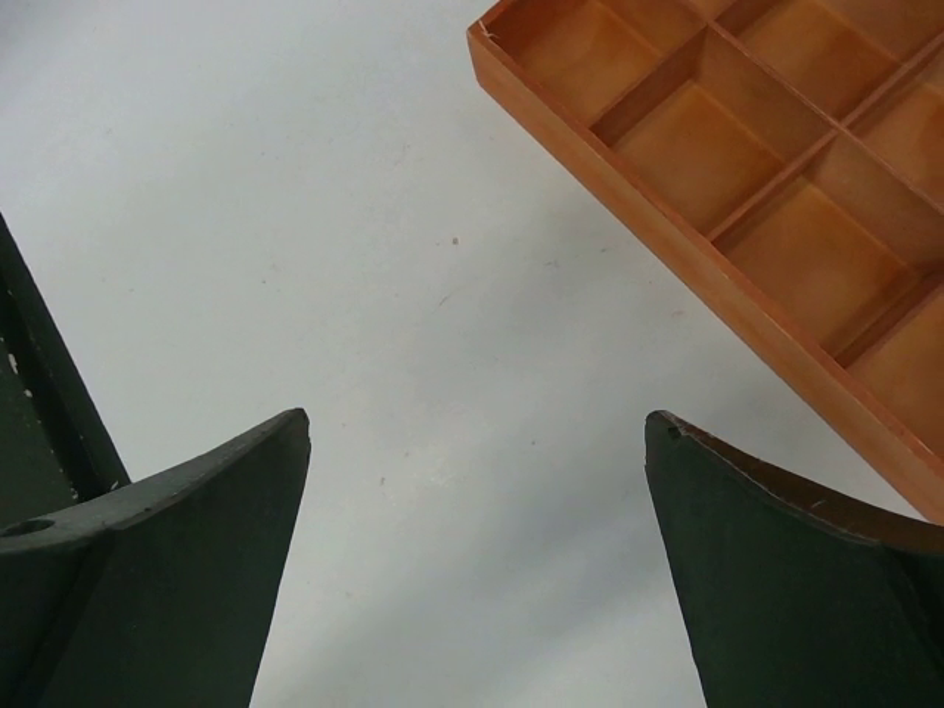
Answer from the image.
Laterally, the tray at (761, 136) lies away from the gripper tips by 6.2in right.
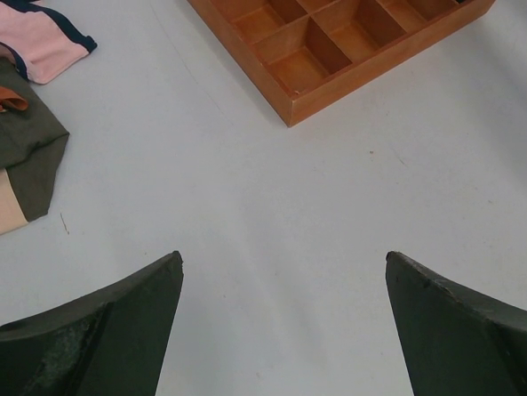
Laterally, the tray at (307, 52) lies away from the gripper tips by 1.1in right.
